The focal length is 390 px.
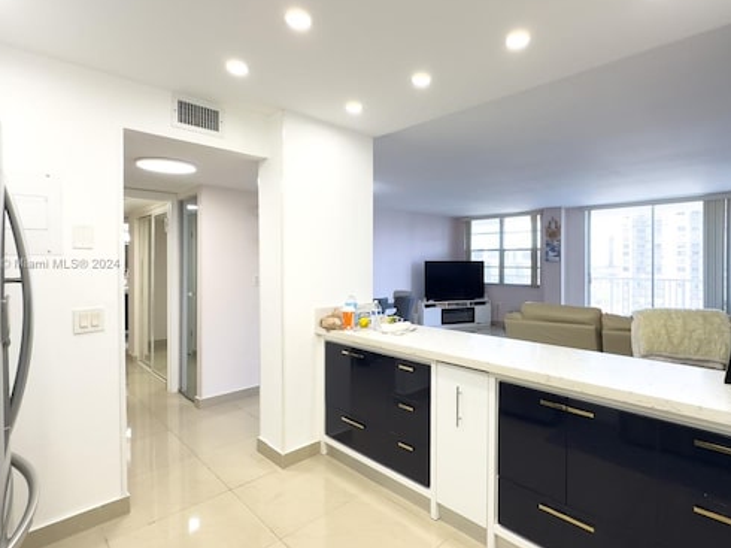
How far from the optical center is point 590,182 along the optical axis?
16.4 feet

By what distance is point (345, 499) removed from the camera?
7.48ft

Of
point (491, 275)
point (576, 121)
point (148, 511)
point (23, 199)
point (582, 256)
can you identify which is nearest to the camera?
point (23, 199)

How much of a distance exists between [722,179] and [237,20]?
5.97 metres

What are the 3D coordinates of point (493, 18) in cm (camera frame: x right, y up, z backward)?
(51, 102, -148)

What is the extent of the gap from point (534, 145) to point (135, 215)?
4.98m

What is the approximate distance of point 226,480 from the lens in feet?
8.44

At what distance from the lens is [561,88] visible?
2308 millimetres

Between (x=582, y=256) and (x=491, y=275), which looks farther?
(x=491, y=275)

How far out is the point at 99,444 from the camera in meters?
2.19

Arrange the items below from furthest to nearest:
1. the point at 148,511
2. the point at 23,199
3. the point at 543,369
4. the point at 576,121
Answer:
the point at 576,121 → the point at 148,511 → the point at 23,199 → the point at 543,369

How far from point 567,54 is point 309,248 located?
186 centimetres

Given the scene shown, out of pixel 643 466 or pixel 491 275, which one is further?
pixel 491 275

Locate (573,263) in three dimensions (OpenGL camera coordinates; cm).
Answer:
(413, 21, -727)

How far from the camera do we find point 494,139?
3369 millimetres

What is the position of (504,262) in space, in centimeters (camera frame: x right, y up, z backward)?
(313, 27, -834)

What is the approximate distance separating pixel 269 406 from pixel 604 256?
22.3 feet

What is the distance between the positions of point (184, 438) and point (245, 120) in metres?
2.42

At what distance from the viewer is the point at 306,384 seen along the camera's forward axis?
276 cm

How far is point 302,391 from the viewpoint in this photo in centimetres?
274

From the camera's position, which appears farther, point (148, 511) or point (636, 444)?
point (148, 511)

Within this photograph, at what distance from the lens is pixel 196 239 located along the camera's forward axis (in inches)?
155

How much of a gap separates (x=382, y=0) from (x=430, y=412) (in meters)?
1.86
